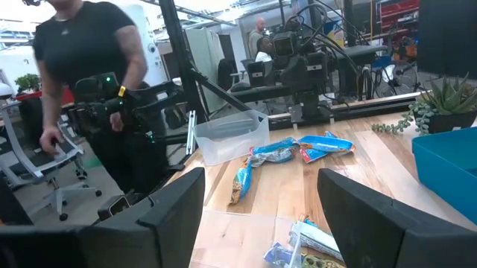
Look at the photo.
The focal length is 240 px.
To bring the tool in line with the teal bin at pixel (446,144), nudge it right.
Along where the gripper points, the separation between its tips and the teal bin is 248 millimetres.
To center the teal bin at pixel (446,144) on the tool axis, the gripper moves 309 millimetres to the right and 88 millimetres down.
